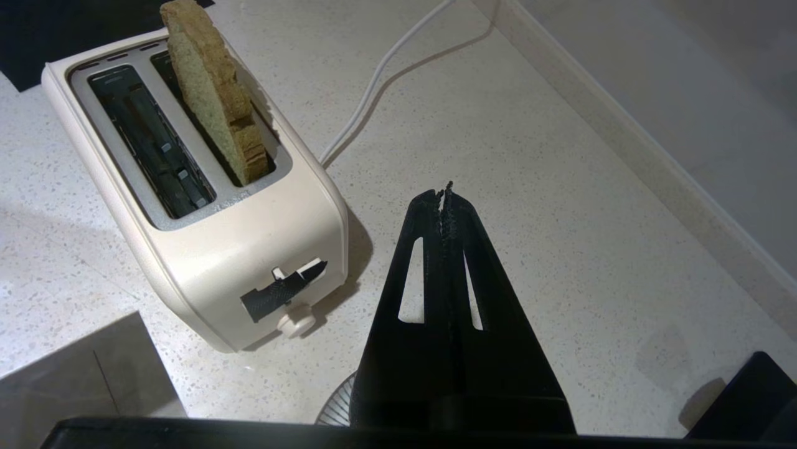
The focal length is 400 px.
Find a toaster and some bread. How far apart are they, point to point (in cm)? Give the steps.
Toaster: at (239, 247), depth ≈ 24.5 cm
Bread: at (214, 92), depth ≈ 22.4 cm
Difference in the image plane ≈ 8.7 cm
Depth difference = 24.5 − 22.4 = 2.1 cm
Distance = √(difference in the image plane² + depth difference²) = √(8.7² + 2.1²) = 8.9 cm
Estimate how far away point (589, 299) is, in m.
0.463
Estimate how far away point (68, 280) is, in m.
0.355
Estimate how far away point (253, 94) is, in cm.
29.1
